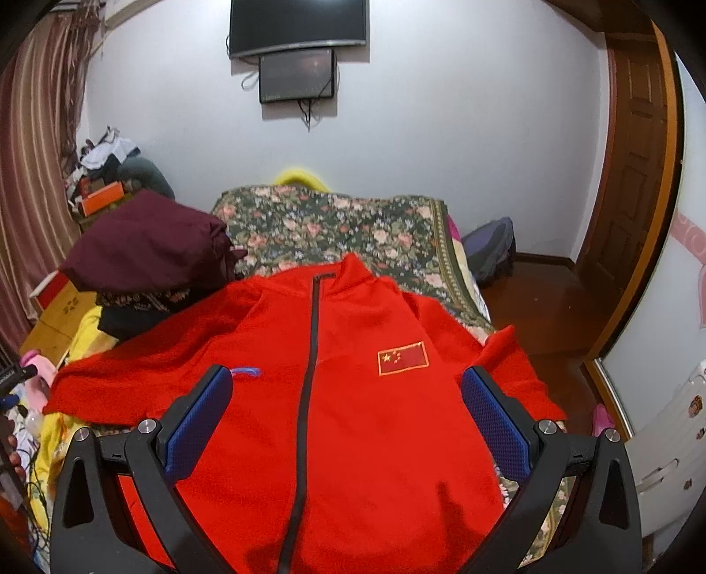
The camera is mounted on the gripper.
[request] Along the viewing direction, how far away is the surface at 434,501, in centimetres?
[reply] 15.6 centimetres
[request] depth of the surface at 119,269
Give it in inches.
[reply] 11.2 inches
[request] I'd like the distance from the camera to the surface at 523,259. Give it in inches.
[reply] 65.5 inches
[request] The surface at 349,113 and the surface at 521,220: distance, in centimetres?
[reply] 128.9 centimetres
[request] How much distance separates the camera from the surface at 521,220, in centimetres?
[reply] 150.2 centimetres
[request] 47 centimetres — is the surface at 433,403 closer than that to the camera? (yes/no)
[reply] yes
